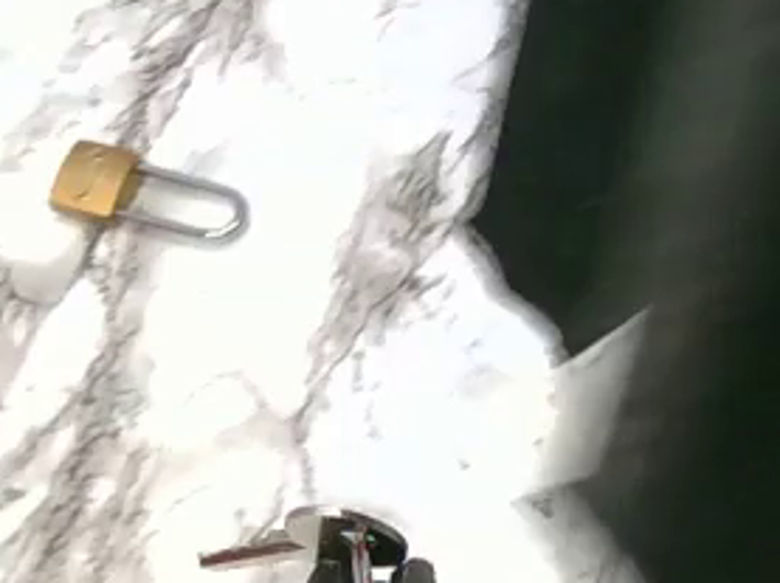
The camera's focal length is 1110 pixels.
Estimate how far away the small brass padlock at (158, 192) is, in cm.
41.6
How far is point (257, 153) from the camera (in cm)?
42.6
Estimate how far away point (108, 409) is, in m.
0.390
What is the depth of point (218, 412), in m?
0.388
